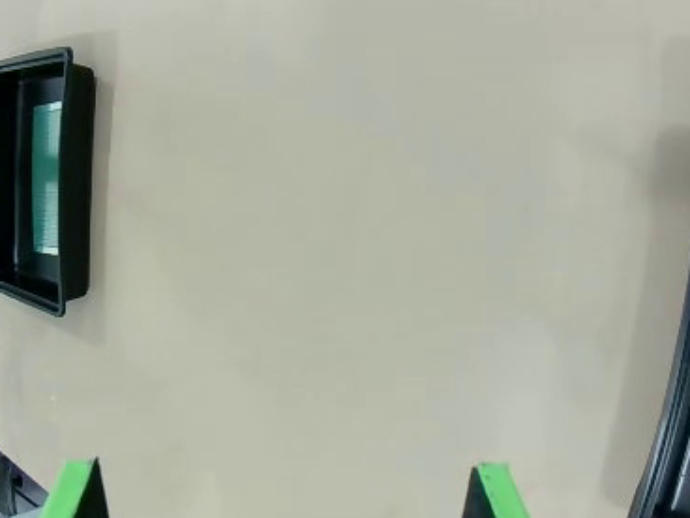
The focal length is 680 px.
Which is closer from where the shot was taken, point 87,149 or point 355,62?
point 355,62

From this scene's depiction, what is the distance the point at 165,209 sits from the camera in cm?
40.9

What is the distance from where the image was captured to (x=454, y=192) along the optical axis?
29.7 centimetres

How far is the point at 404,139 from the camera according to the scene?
31.0 centimetres

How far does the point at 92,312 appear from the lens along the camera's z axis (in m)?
0.462

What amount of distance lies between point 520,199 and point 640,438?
11.2cm

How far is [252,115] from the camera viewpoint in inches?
14.25

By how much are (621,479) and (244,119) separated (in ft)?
0.872

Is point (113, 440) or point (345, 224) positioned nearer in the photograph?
point (345, 224)

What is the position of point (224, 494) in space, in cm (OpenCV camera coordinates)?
(-7.4, 14.7, 39.6)

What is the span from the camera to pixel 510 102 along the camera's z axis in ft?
0.913

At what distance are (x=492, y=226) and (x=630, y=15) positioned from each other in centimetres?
10.9

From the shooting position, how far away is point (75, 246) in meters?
0.444

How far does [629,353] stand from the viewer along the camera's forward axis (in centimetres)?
25.6

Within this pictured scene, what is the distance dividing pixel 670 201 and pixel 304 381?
0.677 feet

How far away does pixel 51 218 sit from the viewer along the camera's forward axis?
0.488m

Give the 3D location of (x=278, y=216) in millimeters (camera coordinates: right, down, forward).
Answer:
(-35, -23, 357)

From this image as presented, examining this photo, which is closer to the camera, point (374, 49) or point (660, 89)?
point (660, 89)

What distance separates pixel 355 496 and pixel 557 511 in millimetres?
111

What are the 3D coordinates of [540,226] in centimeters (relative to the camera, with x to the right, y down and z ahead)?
(8.3, -1.4, 27.5)

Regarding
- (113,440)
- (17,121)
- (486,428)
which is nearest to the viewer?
(486,428)

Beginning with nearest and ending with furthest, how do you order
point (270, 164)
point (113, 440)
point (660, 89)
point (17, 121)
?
point (660, 89), point (270, 164), point (113, 440), point (17, 121)

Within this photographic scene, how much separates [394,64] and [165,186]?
0.569 feet
